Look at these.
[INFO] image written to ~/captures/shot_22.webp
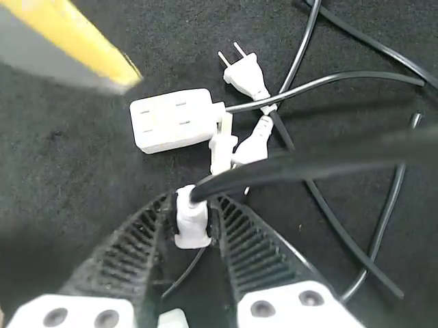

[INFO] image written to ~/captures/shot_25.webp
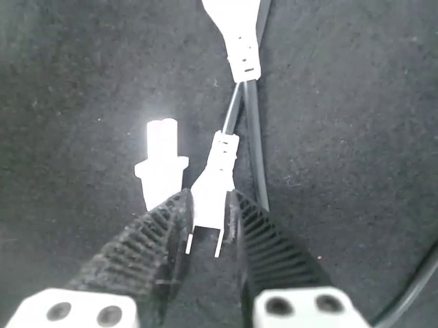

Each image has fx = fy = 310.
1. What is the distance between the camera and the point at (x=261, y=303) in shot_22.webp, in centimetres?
~7.6 cm
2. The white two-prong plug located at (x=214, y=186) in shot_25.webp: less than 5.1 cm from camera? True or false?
False
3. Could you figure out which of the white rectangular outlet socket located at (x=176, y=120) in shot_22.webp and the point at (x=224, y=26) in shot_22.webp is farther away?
The point at (x=224, y=26) in shot_22.webp
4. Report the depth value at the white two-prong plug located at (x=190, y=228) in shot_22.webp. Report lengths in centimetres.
~12.1 cm
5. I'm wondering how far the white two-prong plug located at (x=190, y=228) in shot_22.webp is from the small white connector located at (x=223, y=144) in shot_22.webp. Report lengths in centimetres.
~7.2 cm
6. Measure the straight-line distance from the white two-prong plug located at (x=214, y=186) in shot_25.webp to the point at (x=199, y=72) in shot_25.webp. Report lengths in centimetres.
~4.4 cm
